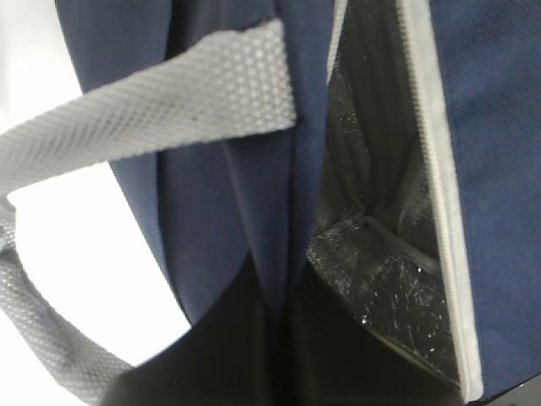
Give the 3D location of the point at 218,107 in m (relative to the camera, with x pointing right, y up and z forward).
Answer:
(-0.010, 0.016, 0.081)

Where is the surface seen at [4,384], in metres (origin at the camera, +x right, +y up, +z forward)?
(-0.187, -0.137, 0.294)

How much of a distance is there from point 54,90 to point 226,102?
0.223m

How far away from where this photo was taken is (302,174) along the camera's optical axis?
8.6 centimetres

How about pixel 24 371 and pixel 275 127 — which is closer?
pixel 275 127

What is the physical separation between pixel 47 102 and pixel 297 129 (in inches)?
9.14

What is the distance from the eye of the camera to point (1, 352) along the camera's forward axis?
28.7cm

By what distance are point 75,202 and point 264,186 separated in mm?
231

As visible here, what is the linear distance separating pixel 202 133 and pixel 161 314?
0.268 m

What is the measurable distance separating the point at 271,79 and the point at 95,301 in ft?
0.897

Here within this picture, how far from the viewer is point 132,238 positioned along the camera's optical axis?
297mm

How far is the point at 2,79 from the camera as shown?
0.249 m

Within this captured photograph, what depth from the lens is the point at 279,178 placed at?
0.283 ft

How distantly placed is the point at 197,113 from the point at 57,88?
0.219m

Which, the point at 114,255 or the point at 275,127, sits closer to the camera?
the point at 275,127

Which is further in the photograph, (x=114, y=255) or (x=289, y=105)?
(x=114, y=255)

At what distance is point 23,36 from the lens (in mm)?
247

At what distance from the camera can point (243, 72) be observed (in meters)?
0.078

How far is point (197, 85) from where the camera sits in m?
0.080

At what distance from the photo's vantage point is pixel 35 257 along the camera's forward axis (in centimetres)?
28.0

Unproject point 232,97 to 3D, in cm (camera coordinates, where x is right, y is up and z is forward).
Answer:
(-0.7, 1.8, 8.0)
